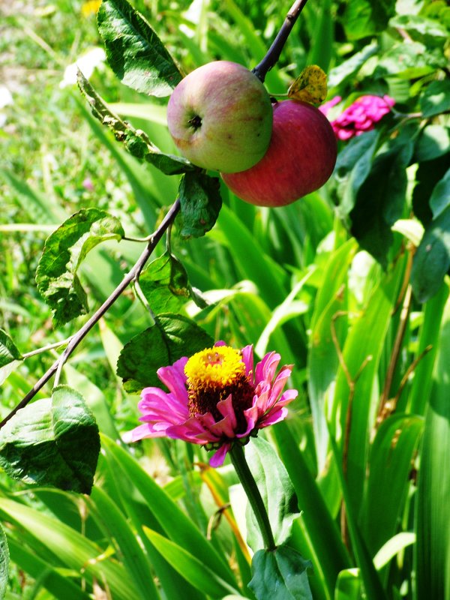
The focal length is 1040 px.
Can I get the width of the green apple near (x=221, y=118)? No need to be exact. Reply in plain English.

The real width of the green apple near (x=221, y=118) is roughly 56 millimeters.

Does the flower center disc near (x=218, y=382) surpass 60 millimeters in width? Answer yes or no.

no

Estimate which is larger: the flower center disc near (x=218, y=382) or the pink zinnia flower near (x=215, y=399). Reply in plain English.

Comparing the flower center disc near (x=218, y=382) with the pink zinnia flower near (x=215, y=399) by longest dimension, the larger is the pink zinnia flower.

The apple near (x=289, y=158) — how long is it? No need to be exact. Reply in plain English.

Measured along its longest side, the apple near (x=289, y=158) is about 61 millimeters.

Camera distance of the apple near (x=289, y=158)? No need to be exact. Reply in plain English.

From the viewpoint of this photo, the apple near (x=289, y=158) is 552 millimeters away.

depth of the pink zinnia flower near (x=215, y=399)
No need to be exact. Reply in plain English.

In camera coordinates, the pink zinnia flower near (x=215, y=399) has a depth of 598 millimeters.

